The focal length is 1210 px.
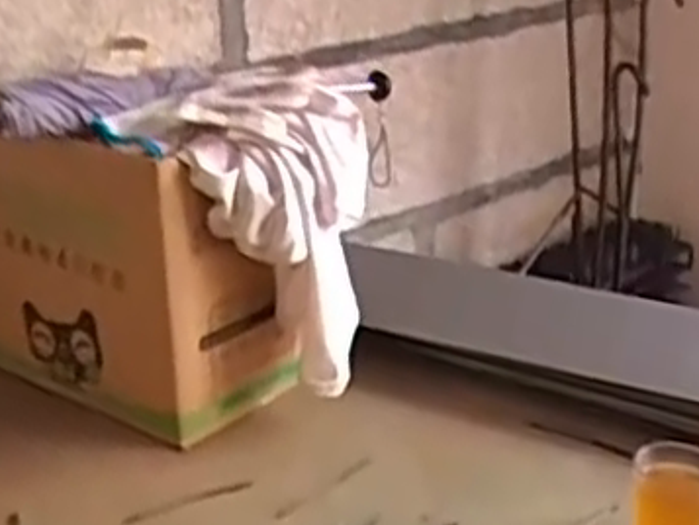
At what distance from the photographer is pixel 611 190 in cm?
192.1

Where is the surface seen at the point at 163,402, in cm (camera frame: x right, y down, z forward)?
(-14.9, 11.3, 99.7)

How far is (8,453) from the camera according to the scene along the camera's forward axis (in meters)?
0.988

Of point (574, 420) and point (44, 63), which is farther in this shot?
point (44, 63)

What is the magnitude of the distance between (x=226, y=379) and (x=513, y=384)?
245 mm

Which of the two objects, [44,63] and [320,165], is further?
[44,63]

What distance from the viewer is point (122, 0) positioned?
129.0 cm

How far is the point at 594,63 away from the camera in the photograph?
5.800 ft

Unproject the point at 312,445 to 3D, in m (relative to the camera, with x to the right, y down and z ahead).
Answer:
(-0.030, 0.150, 1.003)

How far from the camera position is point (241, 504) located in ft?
3.062

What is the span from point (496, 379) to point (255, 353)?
0.208 metres

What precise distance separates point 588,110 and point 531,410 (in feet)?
2.912

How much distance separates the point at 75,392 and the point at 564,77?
103.5 cm

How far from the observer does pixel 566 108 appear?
1.929 metres

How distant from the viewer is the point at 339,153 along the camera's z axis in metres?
0.963

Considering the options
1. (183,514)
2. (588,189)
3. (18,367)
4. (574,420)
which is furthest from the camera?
(588,189)

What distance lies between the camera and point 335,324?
989 mm

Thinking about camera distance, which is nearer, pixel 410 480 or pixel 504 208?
pixel 410 480

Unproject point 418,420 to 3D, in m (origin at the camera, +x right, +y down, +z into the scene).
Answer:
(0.059, 0.136, 1.044)

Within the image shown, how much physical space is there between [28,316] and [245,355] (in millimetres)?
206

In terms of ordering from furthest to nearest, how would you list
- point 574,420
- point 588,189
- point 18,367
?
1. point 588,189
2. point 18,367
3. point 574,420

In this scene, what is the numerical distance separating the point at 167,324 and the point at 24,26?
14.96 inches

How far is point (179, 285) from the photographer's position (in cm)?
96.3
